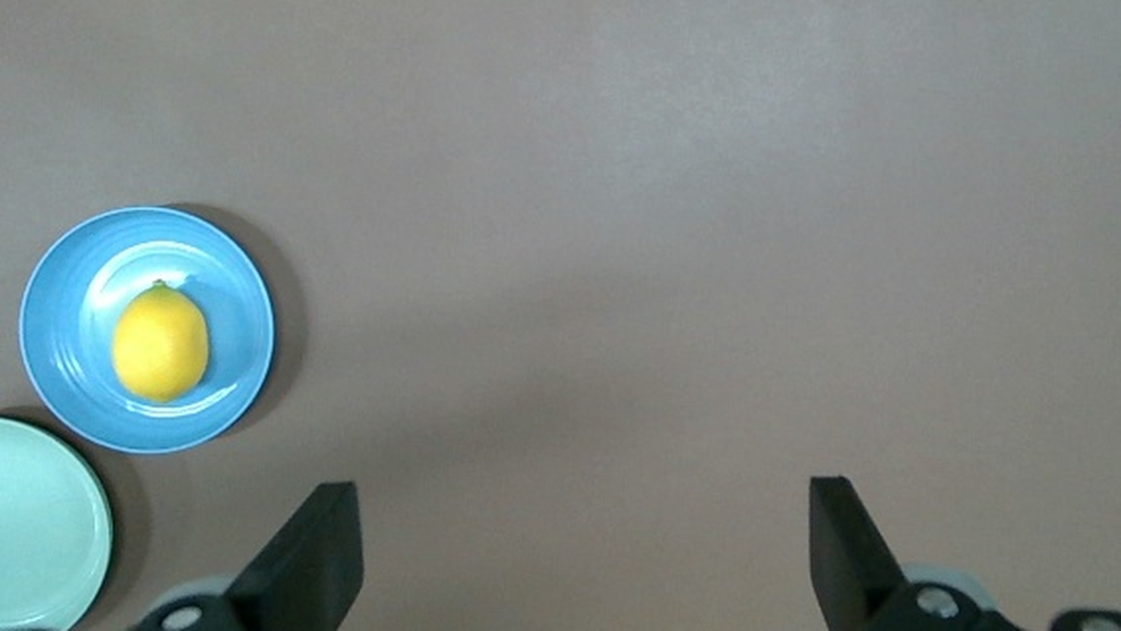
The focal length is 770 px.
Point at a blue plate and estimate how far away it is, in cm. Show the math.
Pixel: (89, 275)
Endpoints: (20, 330), (273, 330)
Size in pixels = 273 − 20 = 253 px
True size ≈ 19.8 cm
Depth = focal length × true size / size in pixels = 770 × 19.8 / 253 = 60.3 cm
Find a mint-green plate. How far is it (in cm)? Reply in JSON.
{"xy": [54, 509], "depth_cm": 61.4}
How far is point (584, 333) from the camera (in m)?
0.635
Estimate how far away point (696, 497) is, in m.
0.642
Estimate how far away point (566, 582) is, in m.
0.642
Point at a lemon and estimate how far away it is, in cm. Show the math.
Pixel: (161, 351)
Endpoints: (124, 310), (197, 383)
Size in pixels = √((197 − 124)² + (383 − 310)²) = 103 px
True size ≈ 7.6 cm
Depth = focal length × true size / size in pixels = 770 × 7.6 / 103 = 56.8 cm
